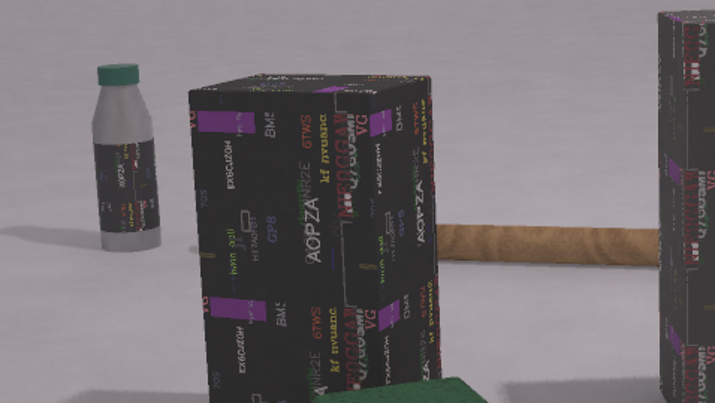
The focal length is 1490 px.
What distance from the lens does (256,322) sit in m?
0.680

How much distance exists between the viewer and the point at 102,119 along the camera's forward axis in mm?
1093

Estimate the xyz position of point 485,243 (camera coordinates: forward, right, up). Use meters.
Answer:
(1.010, 0.087, -0.029)

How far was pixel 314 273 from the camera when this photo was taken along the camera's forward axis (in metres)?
0.661

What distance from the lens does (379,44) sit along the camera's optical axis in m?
2.726

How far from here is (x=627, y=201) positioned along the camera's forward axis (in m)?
1.207

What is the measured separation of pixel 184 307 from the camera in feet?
3.091

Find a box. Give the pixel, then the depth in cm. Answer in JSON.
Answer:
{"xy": [313, 244], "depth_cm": 65.9}

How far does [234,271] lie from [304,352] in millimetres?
49

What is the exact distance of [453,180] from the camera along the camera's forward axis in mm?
1336

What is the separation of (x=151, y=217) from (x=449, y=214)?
0.782 feet

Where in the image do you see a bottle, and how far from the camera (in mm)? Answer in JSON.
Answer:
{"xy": [124, 164], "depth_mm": 1095}

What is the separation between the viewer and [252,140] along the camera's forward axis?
26.09 inches

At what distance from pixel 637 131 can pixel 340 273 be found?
3.191 feet

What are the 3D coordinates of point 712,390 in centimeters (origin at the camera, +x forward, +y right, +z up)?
(66.5, 16.1, -8.5)
